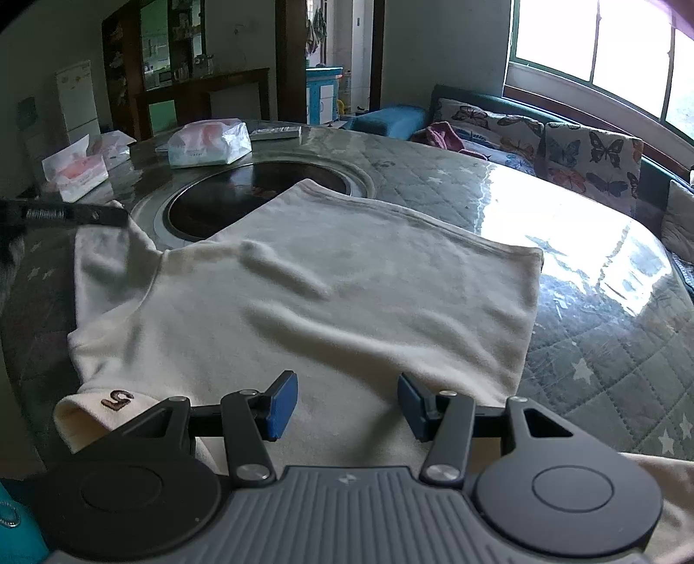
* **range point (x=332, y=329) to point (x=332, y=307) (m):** 0.02
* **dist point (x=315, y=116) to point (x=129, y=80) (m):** 2.62
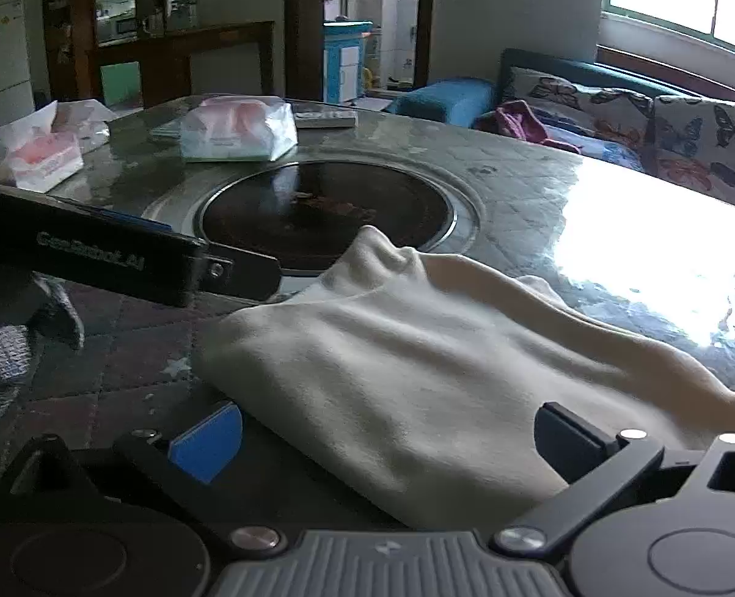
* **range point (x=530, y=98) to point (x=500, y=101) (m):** 0.17
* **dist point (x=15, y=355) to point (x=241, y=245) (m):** 0.23
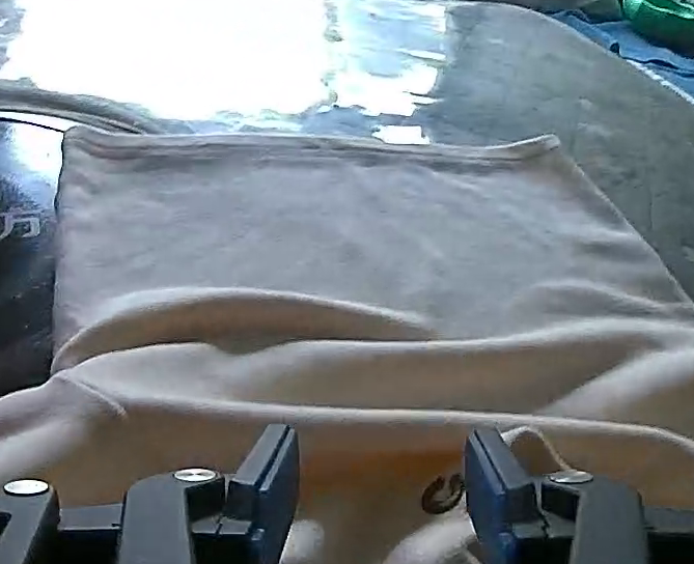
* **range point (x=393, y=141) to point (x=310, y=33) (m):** 0.19
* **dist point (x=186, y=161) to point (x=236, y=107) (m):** 0.09
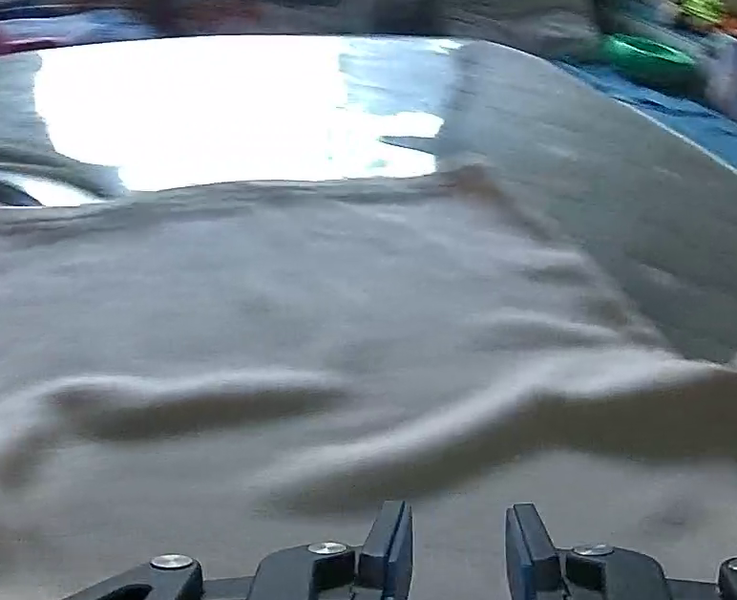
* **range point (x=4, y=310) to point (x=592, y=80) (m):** 1.96
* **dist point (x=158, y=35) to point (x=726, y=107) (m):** 1.66
